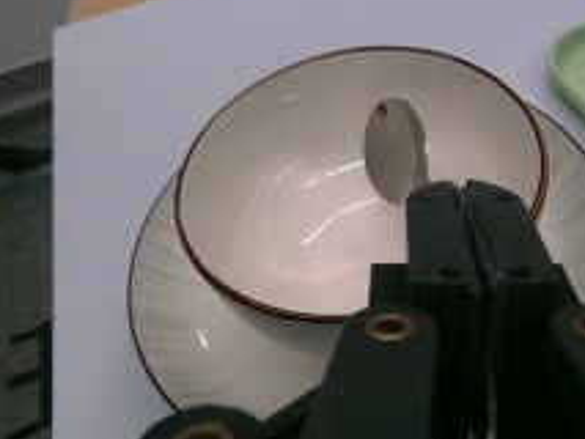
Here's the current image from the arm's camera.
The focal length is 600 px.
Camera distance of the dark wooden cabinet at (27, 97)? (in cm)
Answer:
Dark wooden cabinet not visible
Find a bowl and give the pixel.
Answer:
(287, 190)
